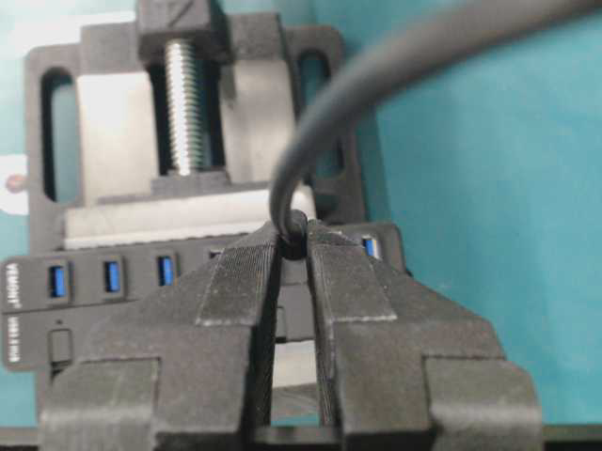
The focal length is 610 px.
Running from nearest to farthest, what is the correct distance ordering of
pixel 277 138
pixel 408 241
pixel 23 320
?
1. pixel 23 320
2. pixel 277 138
3. pixel 408 241

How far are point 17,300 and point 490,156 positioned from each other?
23.8 cm

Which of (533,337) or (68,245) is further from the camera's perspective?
(533,337)

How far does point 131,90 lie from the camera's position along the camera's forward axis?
0.28 meters

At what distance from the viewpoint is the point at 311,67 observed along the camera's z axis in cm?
32.5

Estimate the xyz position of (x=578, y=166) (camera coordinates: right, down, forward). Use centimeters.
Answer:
(14.7, -3.7, 32.4)

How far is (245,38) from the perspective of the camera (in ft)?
0.97

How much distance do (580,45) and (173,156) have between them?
234 millimetres

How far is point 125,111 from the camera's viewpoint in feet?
0.92

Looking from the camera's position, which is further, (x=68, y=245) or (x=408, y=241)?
(x=408, y=241)

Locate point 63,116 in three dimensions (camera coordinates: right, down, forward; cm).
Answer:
(-12.4, -6.2, 31.0)

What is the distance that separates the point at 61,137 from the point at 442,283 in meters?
0.21

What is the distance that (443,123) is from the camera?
1.062 feet

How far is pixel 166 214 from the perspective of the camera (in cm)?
24.7

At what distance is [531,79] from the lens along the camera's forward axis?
1.087 feet

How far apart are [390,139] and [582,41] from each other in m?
0.12

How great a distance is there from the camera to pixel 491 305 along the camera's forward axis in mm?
307
